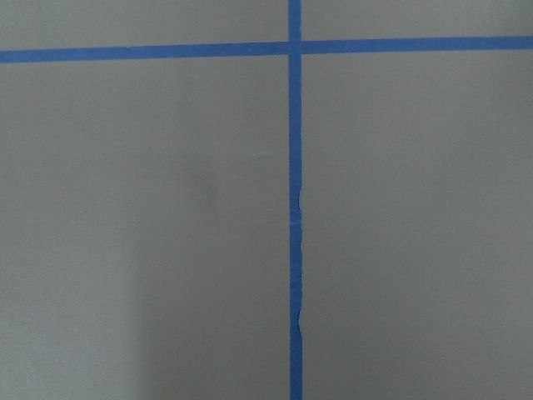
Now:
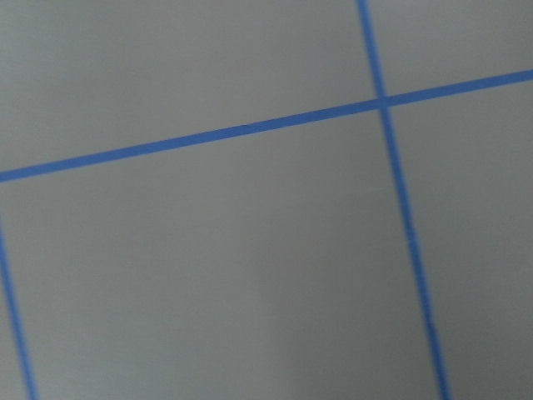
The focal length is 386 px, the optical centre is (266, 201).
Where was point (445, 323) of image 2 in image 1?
[316, 329]
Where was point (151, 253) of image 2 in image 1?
out of view
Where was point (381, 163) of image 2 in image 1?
[278, 123]
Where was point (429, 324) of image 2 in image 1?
[296, 326]
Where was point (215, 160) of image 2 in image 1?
[81, 80]
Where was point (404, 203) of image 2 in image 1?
[295, 176]
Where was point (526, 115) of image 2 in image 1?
[469, 97]
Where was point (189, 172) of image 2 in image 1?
[49, 88]
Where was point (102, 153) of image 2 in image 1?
out of view
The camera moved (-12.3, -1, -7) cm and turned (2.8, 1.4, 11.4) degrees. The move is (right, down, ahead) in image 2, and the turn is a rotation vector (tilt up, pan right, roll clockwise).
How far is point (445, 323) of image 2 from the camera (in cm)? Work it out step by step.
Same point in image 1: (316, 329)
Lens distortion: small
Without the rotation = (316, 329) rotated by (-2.8, -1.4, -11.4) degrees = (334, 338)
Disparity in x = 334 - 445 = -111 px
Pixels from centre = 334 - 266 = 68 px
Depth = (focal length * move right - pixels from centre * move ahead) / disparity = (386 * (-12.3) - 68 * (-7)) / (-111) = (-4747.8 - (-476)) / (-111) = -4271.8 / (-111) = 38.5 cm
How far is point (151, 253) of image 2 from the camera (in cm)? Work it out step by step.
Same point in image 1: out of view, so can't triangulate
Depth ~ 38.8 cm
